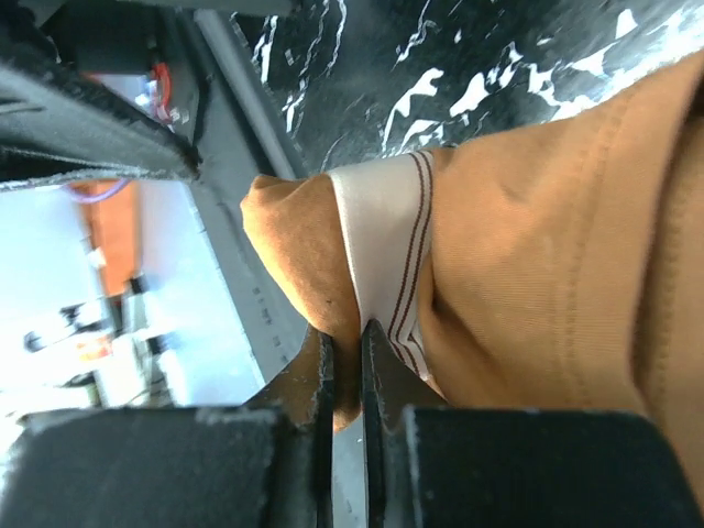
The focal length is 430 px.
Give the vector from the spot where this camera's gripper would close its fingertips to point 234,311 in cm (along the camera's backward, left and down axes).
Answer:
(-18.6, 9.3, 1.4)

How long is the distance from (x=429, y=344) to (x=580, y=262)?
4.9 centimetres

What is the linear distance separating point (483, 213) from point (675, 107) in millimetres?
43

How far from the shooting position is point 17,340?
2.264 m

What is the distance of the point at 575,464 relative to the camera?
0.031m

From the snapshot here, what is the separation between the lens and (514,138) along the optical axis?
0.343ft

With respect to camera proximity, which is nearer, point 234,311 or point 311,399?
point 311,399

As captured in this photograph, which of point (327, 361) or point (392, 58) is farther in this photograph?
point (392, 58)

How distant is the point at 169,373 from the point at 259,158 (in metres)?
0.528

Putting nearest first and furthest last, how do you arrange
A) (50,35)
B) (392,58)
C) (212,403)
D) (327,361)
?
(327,361) < (392,58) < (50,35) < (212,403)

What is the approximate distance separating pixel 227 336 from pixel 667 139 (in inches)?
13.51

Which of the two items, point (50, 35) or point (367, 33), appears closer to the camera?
point (367, 33)

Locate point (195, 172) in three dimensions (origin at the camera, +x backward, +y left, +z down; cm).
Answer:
(-10.8, 4.1, -2.4)

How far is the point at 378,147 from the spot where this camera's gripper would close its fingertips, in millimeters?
67

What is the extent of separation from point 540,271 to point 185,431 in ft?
0.281

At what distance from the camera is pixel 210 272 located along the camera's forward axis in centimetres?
36.6

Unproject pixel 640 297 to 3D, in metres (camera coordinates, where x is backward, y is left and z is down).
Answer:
(-0.089, -0.059, 0.006)

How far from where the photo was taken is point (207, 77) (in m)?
0.282

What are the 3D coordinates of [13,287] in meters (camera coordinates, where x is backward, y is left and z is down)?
(-2.317, 1.865, 0.103)

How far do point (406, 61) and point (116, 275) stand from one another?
2.301 feet

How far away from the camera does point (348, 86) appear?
0.169m

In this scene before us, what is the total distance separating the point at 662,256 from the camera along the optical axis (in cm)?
8.6

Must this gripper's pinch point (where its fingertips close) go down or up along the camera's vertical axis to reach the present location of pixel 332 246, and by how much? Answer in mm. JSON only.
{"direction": "up", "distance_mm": 25}

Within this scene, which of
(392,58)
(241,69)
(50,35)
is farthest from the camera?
(50,35)

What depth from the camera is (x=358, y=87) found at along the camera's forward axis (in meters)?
0.165

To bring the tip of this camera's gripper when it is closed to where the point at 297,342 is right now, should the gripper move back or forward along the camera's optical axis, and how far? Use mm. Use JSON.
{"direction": "forward", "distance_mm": 102}

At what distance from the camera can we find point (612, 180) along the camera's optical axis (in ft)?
0.284
